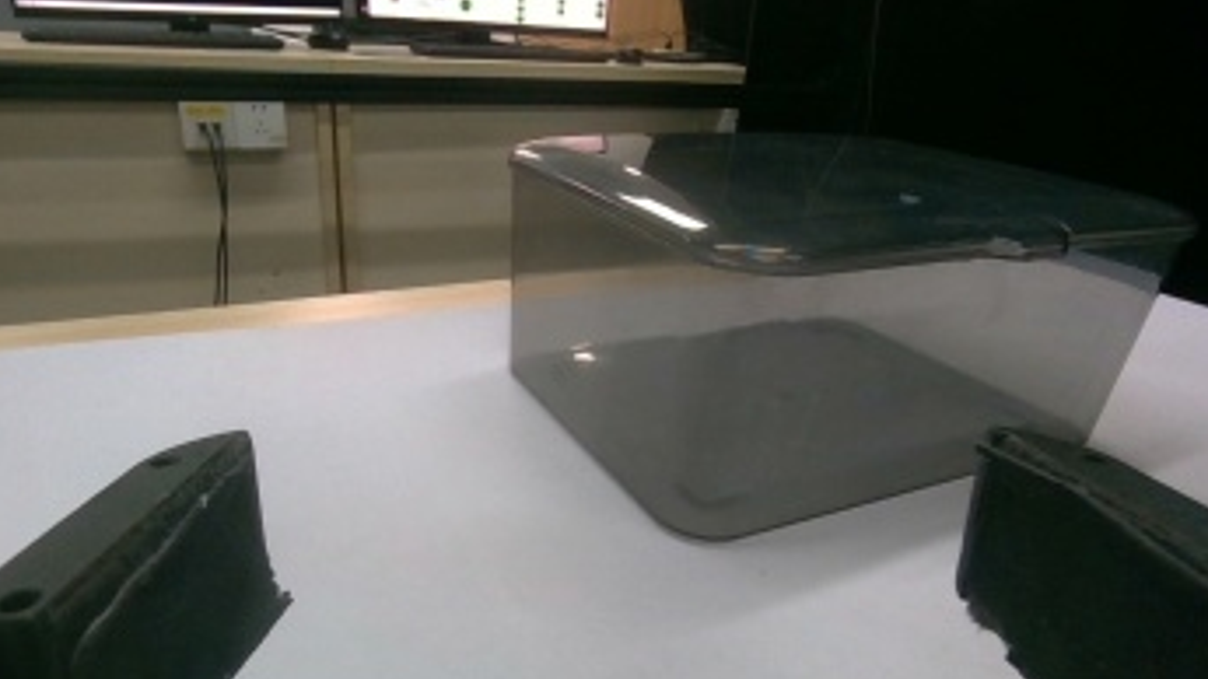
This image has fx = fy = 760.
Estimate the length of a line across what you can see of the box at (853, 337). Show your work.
Physical span ≈ 25.3 cm
Opposite edges: (512, 337), (1136, 337)
Apparent span = 1136 − 512 = 624 px
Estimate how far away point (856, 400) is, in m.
0.25
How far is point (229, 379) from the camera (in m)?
0.34
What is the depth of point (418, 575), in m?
0.23
